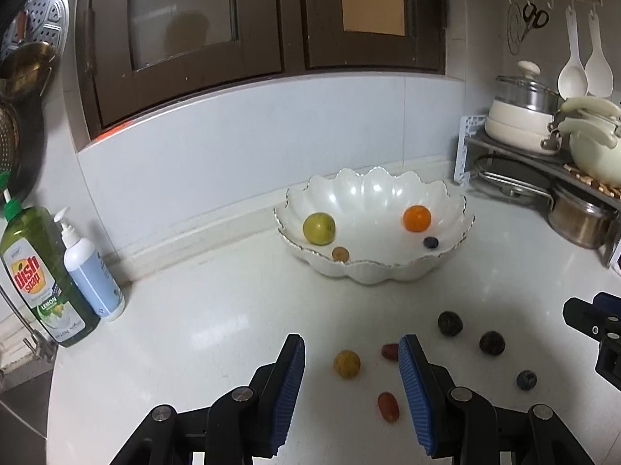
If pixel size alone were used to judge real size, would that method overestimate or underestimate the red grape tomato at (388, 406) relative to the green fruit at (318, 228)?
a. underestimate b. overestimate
b
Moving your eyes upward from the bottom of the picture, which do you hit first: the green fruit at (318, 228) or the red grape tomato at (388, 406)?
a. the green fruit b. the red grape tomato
b
